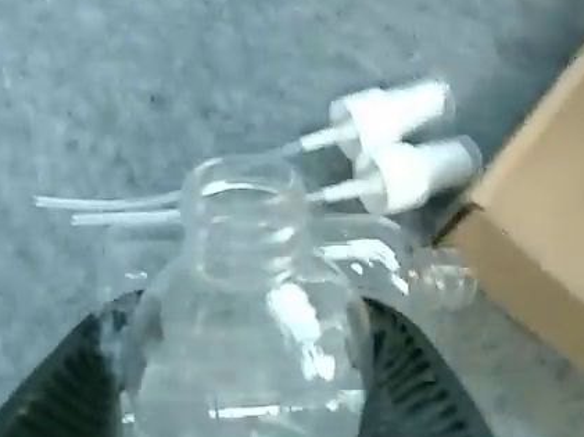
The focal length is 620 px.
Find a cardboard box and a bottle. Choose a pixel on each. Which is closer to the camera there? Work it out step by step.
Cardboard box: at (577, 230), depth ≈ 22.2 cm
Bottle: at (250, 329), depth ≈ 11.3 cm
Compare the depths: 11.3 < 22.2
Answer: bottle
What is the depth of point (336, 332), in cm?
11.4
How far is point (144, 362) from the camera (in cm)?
10.8
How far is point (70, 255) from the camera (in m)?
0.209
